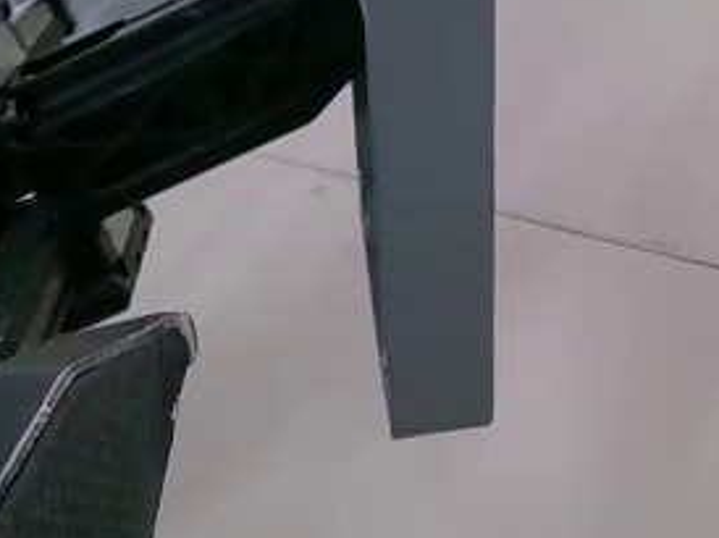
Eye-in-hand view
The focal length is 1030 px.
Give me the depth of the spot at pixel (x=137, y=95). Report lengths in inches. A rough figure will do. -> 7
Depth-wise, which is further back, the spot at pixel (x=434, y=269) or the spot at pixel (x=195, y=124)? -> spot at pixel (x=195, y=124)
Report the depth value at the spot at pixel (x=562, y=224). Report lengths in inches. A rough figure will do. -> 15
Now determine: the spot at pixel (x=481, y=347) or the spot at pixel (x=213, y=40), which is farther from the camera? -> spot at pixel (x=213, y=40)
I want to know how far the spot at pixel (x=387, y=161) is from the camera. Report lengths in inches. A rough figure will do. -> 5
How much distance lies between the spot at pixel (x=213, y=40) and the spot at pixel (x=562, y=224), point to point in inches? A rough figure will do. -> 8
